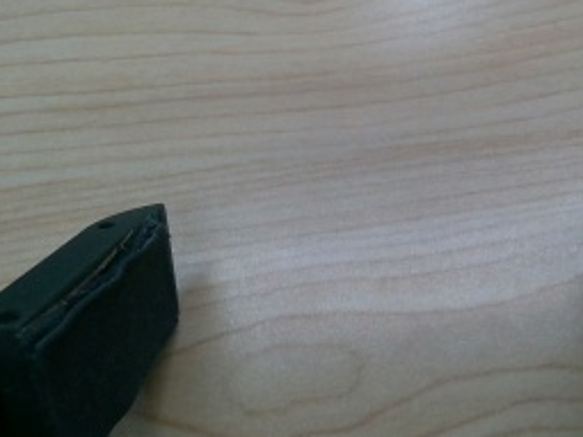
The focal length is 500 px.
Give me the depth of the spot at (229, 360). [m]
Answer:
0.10 meters
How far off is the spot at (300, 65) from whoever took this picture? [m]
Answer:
0.13 meters
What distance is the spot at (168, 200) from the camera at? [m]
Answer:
0.12 meters
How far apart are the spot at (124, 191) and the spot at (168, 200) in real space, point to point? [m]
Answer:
0.01 meters
